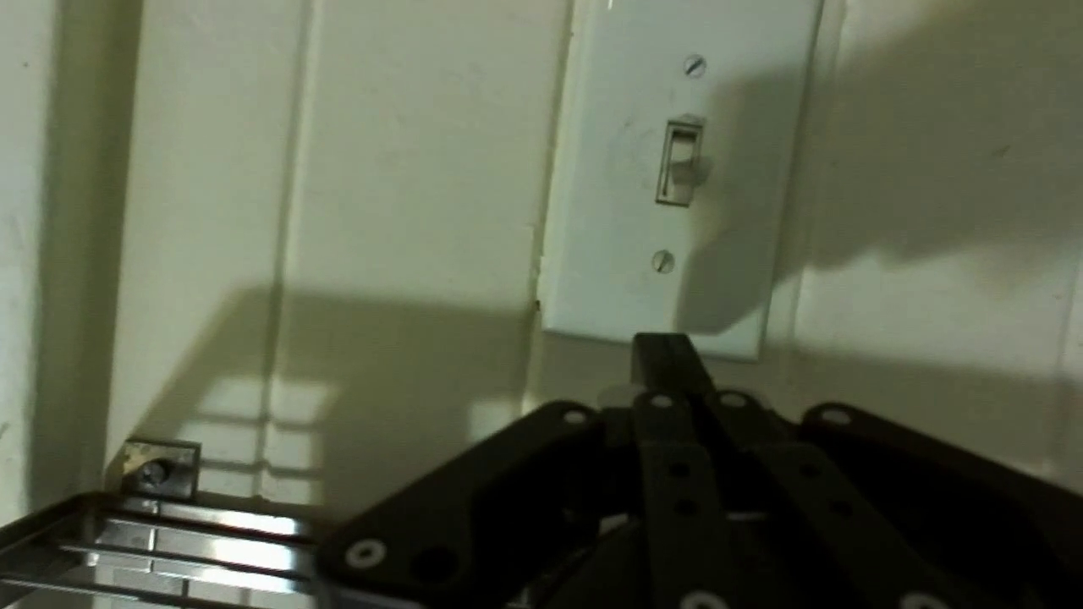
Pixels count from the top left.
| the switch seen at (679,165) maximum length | 0.026 m |
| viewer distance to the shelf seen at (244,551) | 0.202 m |
